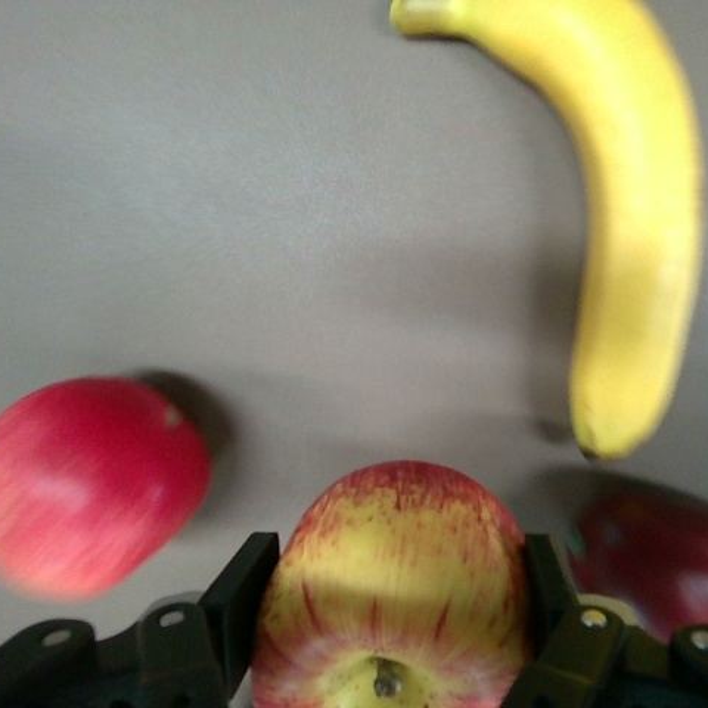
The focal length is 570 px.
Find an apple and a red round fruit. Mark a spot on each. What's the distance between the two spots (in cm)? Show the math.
Apple: at (388, 584), depth ~ 12.5 cm
Red round fruit: at (84, 480), depth ~ 18.5 cm
Offset in the image plane ~ 10.4 cm
Depth offset = 18.5 - 12.5 = 6.0 cm
Total distance = sqrt(offset in the image plane**2 + depth offset**2) = sqrt(10.4**2 + 6.0**2) = 12.0 cm
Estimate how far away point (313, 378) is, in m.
0.240
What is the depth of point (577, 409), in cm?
22.1
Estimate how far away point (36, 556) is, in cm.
18.8
